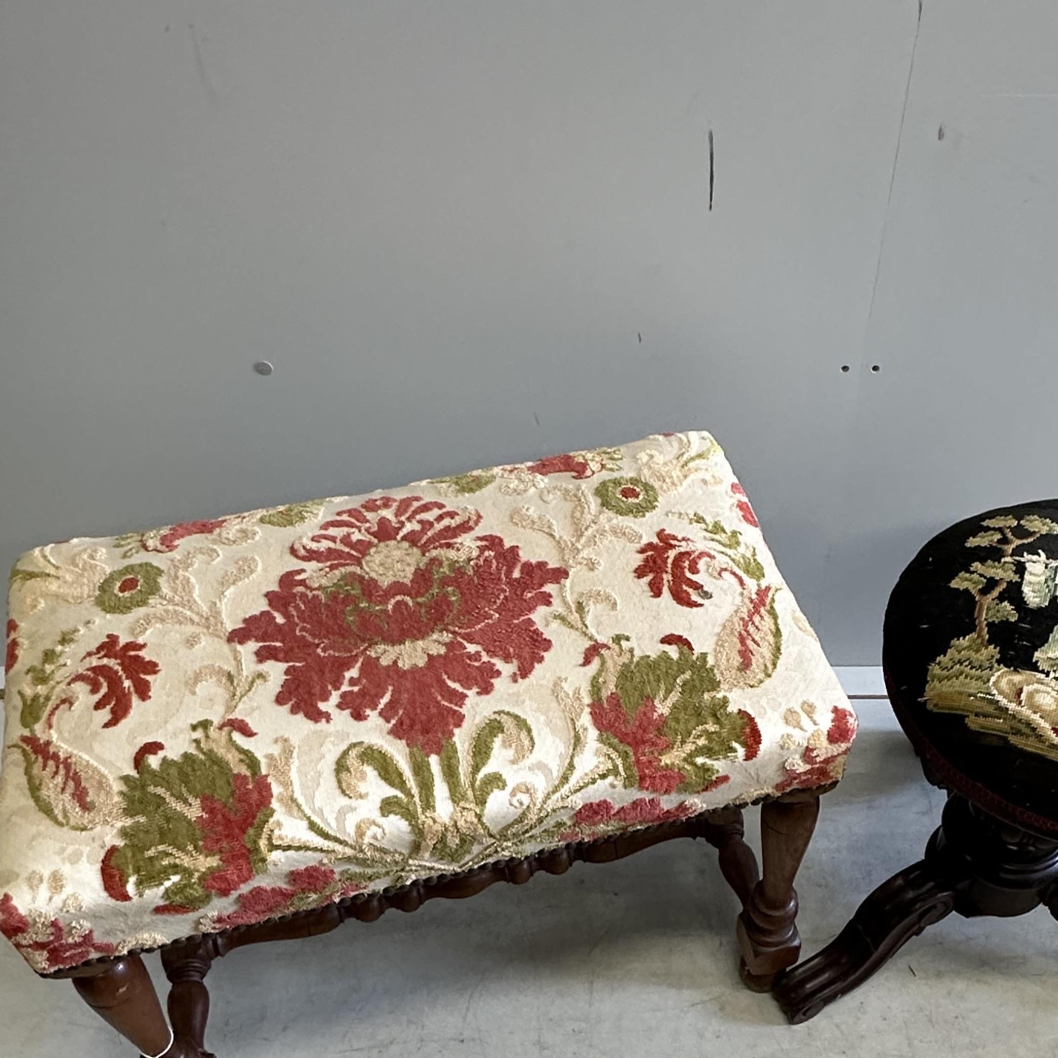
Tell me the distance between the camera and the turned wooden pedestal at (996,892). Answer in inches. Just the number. 49
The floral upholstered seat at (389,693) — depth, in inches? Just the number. 38
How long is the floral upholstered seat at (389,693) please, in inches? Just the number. 22
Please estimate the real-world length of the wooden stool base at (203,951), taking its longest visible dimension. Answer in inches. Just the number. 23
